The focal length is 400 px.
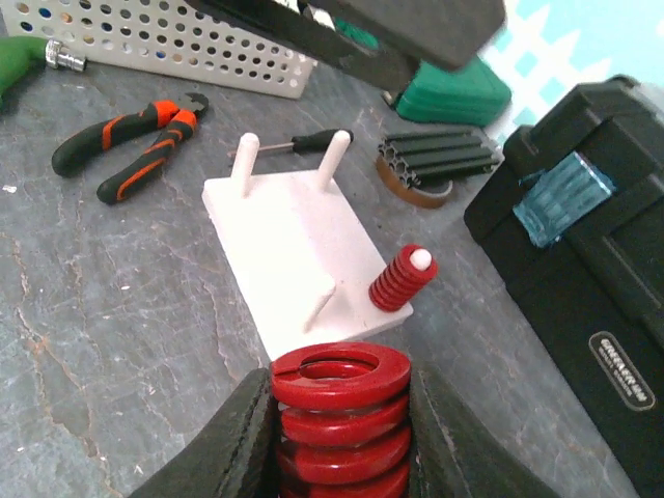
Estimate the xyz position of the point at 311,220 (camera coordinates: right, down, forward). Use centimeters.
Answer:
(-1.5, -2.2, 33.9)

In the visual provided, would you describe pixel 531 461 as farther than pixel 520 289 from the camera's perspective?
No

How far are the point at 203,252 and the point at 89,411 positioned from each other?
0.124m

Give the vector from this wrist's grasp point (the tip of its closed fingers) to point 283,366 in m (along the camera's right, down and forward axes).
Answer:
(-0.012, -0.004, 0.001)

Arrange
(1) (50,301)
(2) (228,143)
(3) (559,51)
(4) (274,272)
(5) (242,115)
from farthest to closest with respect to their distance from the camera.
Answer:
1. (3) (559,51)
2. (5) (242,115)
3. (2) (228,143)
4. (4) (274,272)
5. (1) (50,301)

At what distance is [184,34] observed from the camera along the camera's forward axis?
0.365 metres

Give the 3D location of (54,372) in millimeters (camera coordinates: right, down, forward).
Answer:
(-151, 69, 219)

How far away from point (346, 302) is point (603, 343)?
208 mm

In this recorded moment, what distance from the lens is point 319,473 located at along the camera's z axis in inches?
3.03

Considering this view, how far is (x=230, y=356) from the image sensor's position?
260 mm

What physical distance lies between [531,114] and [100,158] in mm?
538

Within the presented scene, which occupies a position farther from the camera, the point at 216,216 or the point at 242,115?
the point at 242,115

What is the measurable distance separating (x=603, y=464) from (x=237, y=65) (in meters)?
0.482

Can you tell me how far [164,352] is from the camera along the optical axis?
247 millimetres

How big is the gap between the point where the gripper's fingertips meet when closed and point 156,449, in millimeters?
171

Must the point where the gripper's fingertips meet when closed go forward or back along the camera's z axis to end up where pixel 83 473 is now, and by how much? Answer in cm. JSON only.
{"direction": "forward", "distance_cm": 10.3}

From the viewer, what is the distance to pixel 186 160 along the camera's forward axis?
1.133 ft

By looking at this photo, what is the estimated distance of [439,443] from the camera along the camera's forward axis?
66mm

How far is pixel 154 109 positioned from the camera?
0.341 m

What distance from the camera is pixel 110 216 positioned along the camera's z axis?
0.943ft

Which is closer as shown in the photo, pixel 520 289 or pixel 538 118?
pixel 520 289

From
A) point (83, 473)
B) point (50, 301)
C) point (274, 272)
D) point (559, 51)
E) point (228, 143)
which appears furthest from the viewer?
point (559, 51)

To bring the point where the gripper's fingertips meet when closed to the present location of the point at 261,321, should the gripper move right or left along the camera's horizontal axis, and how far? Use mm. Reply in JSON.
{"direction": "left", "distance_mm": 46}

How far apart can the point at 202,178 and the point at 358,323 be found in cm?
17.7

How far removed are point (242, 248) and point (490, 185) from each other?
25.0 cm

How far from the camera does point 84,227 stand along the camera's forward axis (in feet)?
0.903

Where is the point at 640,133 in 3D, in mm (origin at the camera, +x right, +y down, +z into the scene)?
(225, -82, 287)
